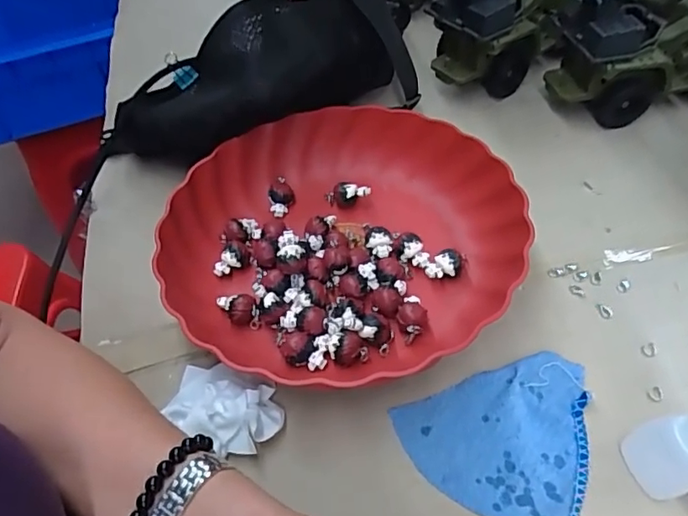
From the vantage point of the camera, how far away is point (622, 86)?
45.1cm

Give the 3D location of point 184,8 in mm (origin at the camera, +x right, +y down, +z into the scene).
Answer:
(-231, -362, 777)

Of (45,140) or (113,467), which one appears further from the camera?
(45,140)

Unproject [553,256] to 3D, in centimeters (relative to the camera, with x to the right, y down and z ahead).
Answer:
(14.8, -0.2, 38.3)

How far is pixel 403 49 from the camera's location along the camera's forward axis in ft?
1.71

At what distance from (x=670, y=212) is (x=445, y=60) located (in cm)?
22.5

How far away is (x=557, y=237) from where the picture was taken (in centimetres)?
39.3

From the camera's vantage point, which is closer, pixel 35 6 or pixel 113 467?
pixel 113 467

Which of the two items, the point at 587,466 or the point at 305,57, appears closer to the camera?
the point at 587,466

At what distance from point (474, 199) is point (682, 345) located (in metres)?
0.17

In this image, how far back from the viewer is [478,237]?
1.294 feet

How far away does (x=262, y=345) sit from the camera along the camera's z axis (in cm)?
35.7

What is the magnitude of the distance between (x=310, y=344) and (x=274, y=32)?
0.26 meters

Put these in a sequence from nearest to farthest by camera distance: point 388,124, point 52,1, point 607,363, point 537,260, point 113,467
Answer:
1. point 113,467
2. point 607,363
3. point 537,260
4. point 388,124
5. point 52,1

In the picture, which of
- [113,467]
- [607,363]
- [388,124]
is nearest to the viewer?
[113,467]

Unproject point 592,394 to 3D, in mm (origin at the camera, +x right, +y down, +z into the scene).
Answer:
(147, 80, 323)

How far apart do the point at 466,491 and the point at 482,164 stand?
22.5cm

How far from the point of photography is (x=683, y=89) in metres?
0.47

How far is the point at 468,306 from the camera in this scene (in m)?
0.36

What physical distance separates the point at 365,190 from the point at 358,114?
0.06m

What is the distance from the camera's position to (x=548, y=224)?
1.317 ft

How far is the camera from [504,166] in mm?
381

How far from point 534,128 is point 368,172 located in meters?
0.16
